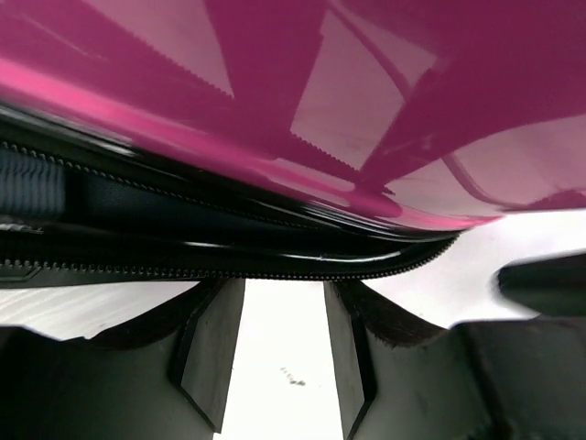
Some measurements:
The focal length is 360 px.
Align with the black zip track at (229, 270): left or right? Answer in a sentence.
To center on the black zip track at (229, 270), the arm must translate left.
Find the distance between the black zip track at (229, 270) and the camera. Answer in a sentence.
The black zip track at (229, 270) appears at a camera distance of 11.5 centimetres.
